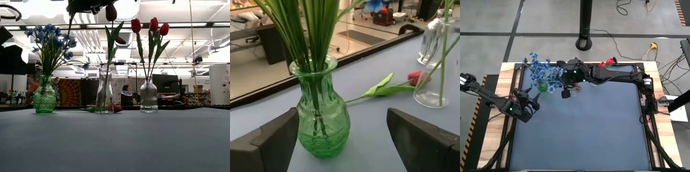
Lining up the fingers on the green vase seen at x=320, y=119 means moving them 21mm left and 37mm down.
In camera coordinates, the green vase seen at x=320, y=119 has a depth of 172mm.
